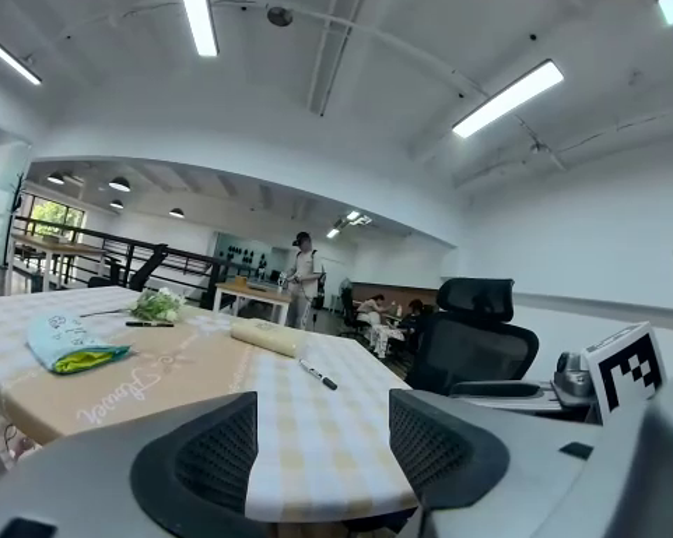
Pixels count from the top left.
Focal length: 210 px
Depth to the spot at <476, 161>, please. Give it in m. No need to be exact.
3.05 m

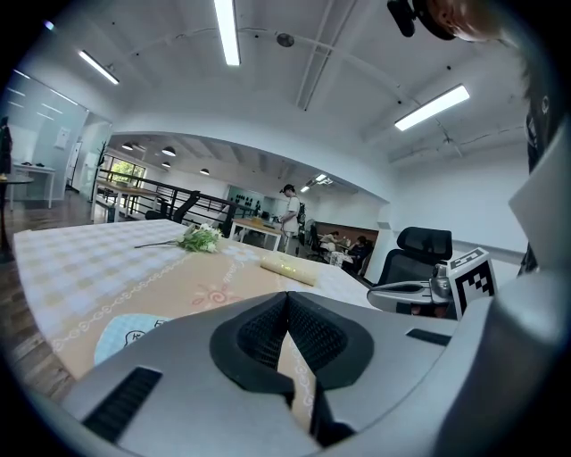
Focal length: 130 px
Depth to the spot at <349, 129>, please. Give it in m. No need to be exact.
2.68 m

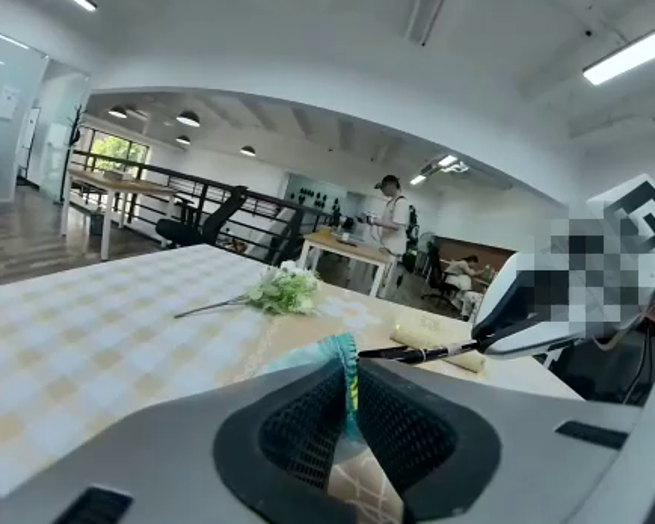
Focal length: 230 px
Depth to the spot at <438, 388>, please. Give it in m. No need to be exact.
0.07 m

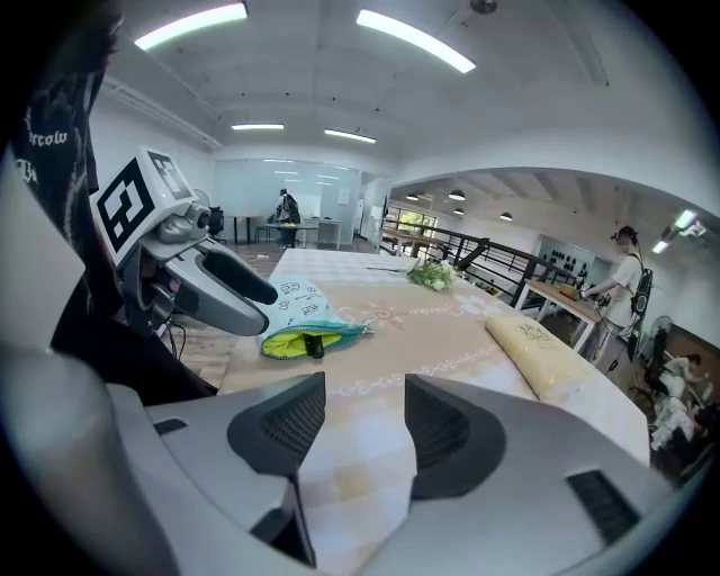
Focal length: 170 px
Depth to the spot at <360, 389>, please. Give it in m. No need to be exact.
0.20 m

